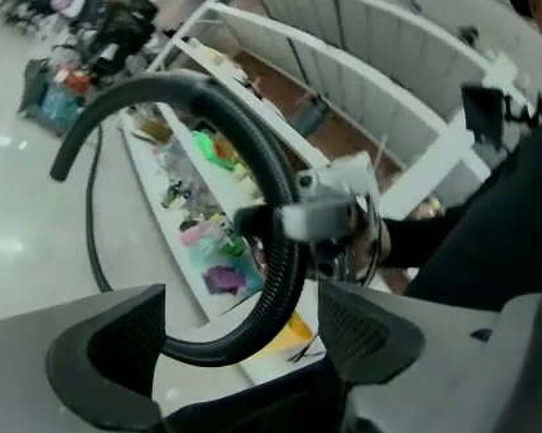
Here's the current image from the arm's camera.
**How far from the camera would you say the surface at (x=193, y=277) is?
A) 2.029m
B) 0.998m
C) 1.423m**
B)

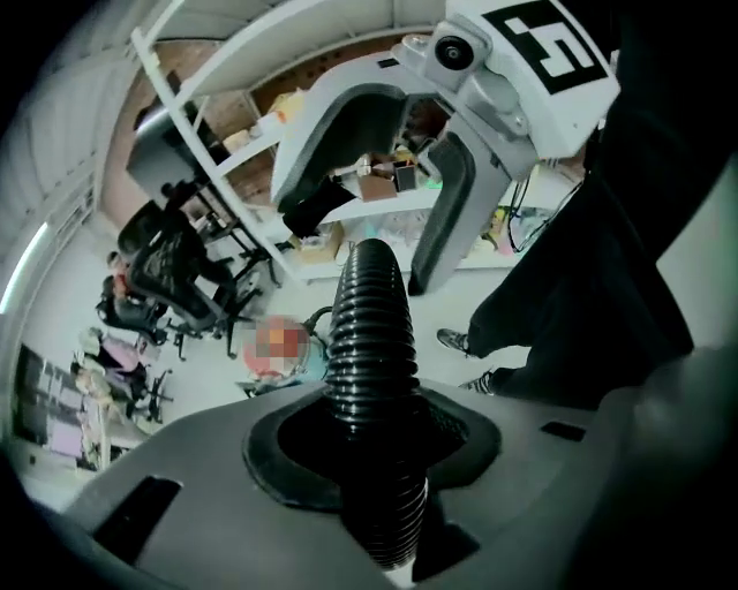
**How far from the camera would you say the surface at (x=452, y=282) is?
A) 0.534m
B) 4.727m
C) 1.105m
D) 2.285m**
C)

